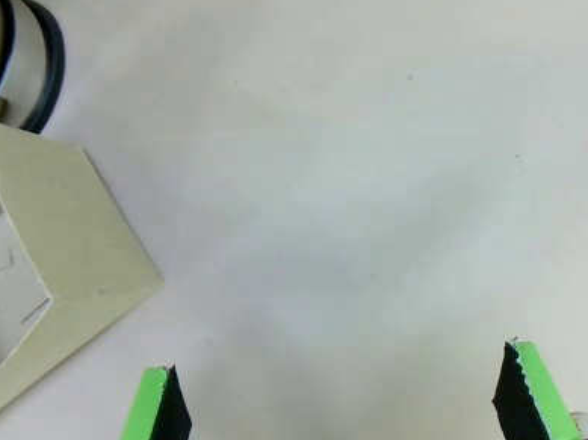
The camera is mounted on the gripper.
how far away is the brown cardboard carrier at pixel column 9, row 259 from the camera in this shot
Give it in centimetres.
I'd estimate 27.0 cm.
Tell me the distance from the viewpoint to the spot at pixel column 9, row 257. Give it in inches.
It's roughly 10.6 in from the lens.
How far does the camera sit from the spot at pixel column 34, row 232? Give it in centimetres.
Maybe 17.7 cm.
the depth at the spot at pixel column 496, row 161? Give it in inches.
It's roughly 9.1 in from the lens.
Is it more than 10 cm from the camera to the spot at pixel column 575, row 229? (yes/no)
Yes.
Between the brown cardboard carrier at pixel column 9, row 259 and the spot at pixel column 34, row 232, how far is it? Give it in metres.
Looks like 0.114 m.
